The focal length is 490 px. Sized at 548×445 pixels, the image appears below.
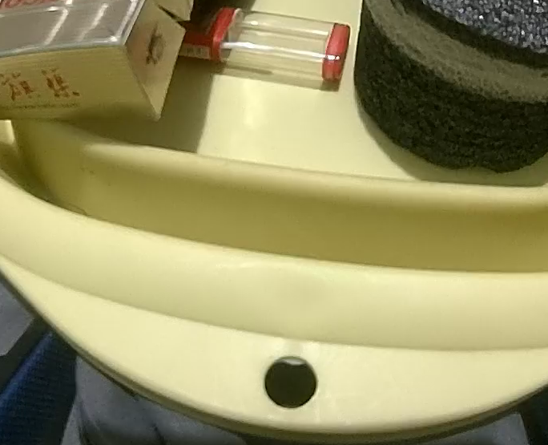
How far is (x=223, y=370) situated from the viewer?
0.239ft

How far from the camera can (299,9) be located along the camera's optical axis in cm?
15.8

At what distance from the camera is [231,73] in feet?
0.48

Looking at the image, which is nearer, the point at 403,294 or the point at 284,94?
the point at 403,294

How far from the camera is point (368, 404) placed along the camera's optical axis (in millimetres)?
70

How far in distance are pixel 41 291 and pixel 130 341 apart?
19 millimetres

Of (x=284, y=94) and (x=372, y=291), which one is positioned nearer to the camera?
(x=372, y=291)

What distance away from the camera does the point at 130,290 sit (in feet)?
0.25

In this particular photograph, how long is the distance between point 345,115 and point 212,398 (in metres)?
0.09

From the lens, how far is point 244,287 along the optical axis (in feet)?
0.24

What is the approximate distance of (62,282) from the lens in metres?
0.08

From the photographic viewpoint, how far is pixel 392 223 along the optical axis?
8.9 centimetres

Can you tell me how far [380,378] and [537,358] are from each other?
2.7 centimetres

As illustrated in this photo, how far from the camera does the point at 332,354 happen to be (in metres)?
0.07

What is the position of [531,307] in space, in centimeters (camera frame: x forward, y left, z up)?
(7.0, -4.1, -1.4)

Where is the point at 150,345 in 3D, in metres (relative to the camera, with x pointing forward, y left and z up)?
(0.075, 0.020, -0.020)

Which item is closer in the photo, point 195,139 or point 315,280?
point 315,280

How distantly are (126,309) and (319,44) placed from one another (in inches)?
3.98

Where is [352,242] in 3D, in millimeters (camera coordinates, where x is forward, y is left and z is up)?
(93, -15, -4)

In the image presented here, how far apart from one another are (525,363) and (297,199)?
4.9 cm
